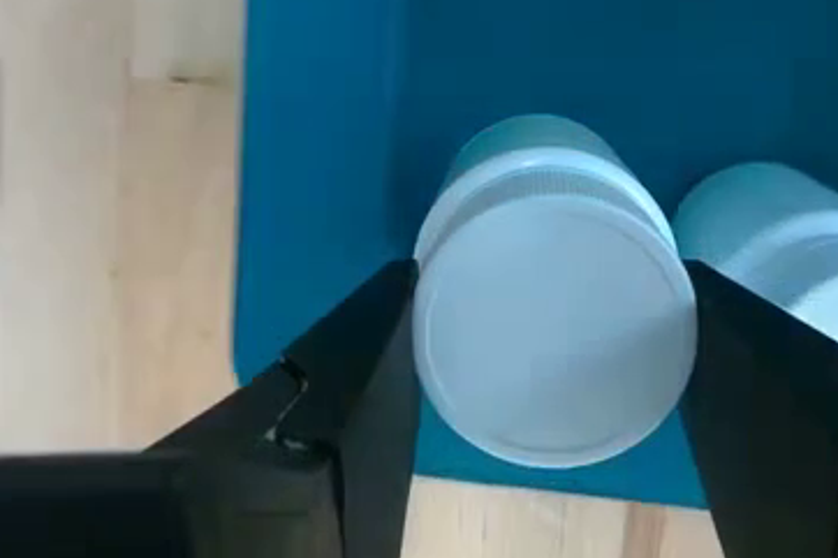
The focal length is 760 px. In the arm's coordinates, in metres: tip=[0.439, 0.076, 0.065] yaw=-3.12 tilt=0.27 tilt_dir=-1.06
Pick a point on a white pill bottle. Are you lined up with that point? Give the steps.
White pill bottle: pixel (549, 318)
Going straight down, the gripper lands at: (561, 304)
Error right in the image ≈ -0.001 m
Error up in the image ≈ 0.003 m
Image right, in the arm's axes = (cos(yaw), sin(yaw)) = (cos(-3.12), sin(-3.12)) = (-1.000, -0.022)
Image up, in the arm's axes = (-sin(yaw), cos(yaw)) = (0.022, -1.000)
Move = error right × image right + error up × image up = -0.001 × (-1.000, -0.022) + 0.003 × (0.022, -1.000) = (0.001, -0.003) m
Target = tip + move = (0.439, 0.076) + (0.001, -0.003) = (0.440, 0.073) m
Length of the move = √(0.001² + (-0.003)²) = 0.003 m
Lined up (within 0.02 m)? 0.003 < 0.02, so yes
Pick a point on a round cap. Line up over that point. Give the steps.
Round cap: pixel (443, 339)
Going straight down, the gripper lands at: (561, 304)
Error right in the image ≈ -0.014 m
Error up in the image ≈ 0.000 m
Image right, in the arm's axes = (cos(yaw), sin(yaw)) = (cos(-3.12), sin(-3.12)) = (-1.000, -0.022)
Image up, in the arm's axes = (-sin(yaw), cos(yaw)) = (0.022, -1.000)
Move = error right × image right + error up × image up = -0.014 × (-1.000, -0.022) + 0.000 × (0.022, -1.000) = (0.014, 0.000) m
Target = tip + move = (0.439, 0.076) + (0.014, 0.000) = (0.453, 0.076) m
Length of the move = √(0.014² + 0.000²) = 0.014 m
Lined up before moving (within 0.02 m)? 0.014 < 0.02, so yes
